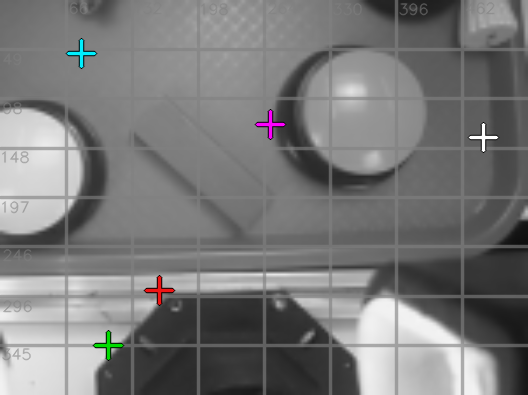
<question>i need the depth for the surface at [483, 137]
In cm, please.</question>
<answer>Estimated at 31.5 centimetres.</answer>
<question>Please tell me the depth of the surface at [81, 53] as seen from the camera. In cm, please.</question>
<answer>Roughly 26.9 centimetres from the viewpoint.</answer>
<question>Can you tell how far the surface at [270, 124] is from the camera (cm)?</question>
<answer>Roughly 29.0 centimetres from the viewpoint.</answer>
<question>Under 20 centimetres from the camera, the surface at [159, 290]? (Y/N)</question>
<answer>N</answer>
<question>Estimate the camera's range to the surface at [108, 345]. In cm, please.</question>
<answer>Around 27.8 centimetres.</answer>
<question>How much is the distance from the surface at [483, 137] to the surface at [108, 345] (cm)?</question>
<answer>27.2 centimetres or so.</answer>
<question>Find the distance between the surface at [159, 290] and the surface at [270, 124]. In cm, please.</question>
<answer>Best guess: 12.3 centimetres.</answer>
